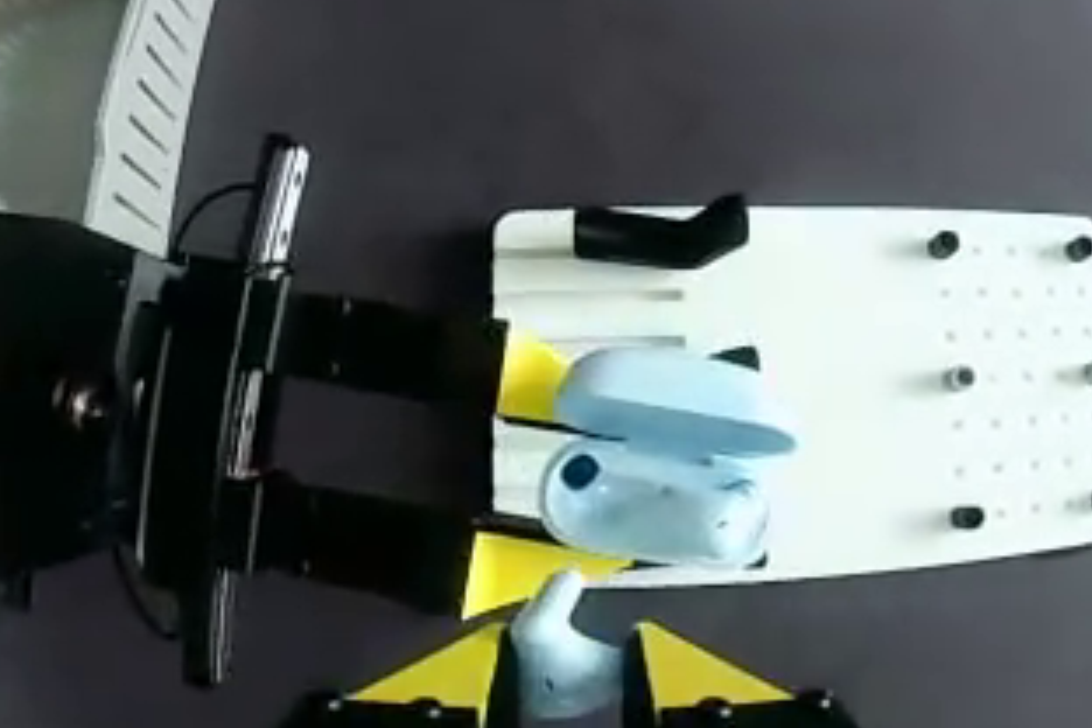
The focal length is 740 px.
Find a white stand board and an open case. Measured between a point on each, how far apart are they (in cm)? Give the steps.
White stand board: pixel (1006, 393), depth ≈ 29.6 cm
Open case: pixel (659, 502), depth ≈ 14.6 cm
Gap in the image plane ≈ 17.2 cm
Depth gap = 29.6 - 14.6 = 15.0 cm
Distance = √(gap in the image plane² + depth gap²) = √(17.2² + 15.0²) = 22.8 cm
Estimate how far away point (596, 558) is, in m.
0.164
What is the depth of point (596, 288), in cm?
30.9
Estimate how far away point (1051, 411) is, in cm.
29.4
